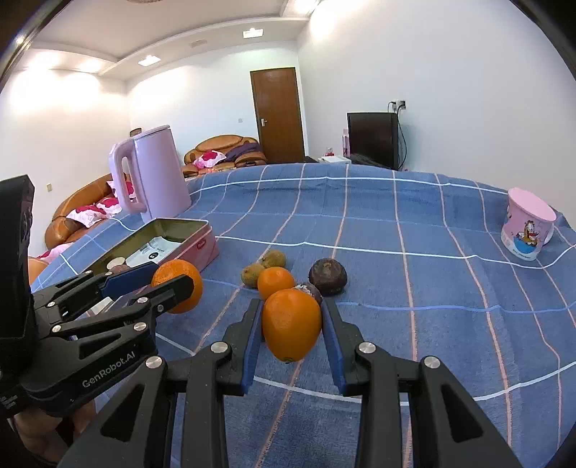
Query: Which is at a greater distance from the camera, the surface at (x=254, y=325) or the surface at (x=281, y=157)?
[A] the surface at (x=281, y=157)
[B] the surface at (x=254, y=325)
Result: [A]
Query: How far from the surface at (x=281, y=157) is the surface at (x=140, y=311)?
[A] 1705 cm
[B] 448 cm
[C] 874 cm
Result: [B]
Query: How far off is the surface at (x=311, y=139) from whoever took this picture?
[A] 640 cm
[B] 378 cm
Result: [B]
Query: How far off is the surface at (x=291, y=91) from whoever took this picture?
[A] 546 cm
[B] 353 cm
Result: [B]
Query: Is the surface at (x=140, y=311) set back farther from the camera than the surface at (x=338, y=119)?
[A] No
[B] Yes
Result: [A]
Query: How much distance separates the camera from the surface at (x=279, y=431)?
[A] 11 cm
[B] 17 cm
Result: [A]
